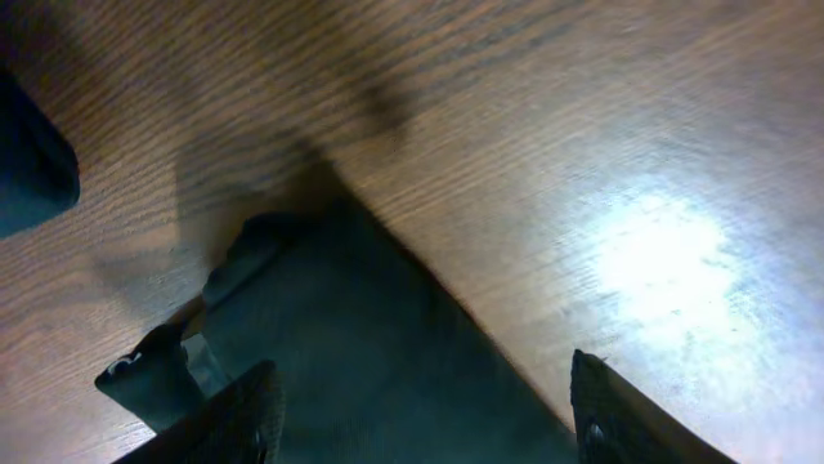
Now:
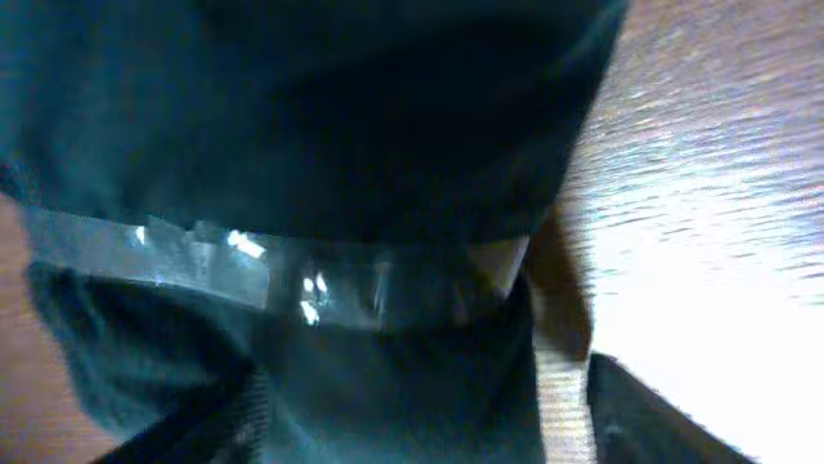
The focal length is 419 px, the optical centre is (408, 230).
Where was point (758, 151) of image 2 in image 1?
out of view
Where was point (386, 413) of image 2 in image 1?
out of view
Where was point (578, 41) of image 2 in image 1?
out of view
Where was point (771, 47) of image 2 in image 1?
out of view
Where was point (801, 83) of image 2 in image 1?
out of view
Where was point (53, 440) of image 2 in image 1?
out of view
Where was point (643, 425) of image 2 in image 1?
on the gripper
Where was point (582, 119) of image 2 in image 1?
out of view
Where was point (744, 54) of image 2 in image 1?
out of view
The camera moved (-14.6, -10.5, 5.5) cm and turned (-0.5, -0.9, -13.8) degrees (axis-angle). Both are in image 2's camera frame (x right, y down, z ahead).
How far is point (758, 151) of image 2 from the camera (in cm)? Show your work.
Match in image 1: out of view, so can't triangulate
Depth by eye ≈ 7.7 cm
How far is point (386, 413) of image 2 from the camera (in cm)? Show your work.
Match in image 1: out of view, so can't triangulate
Depth by eye ≈ 8.0 cm
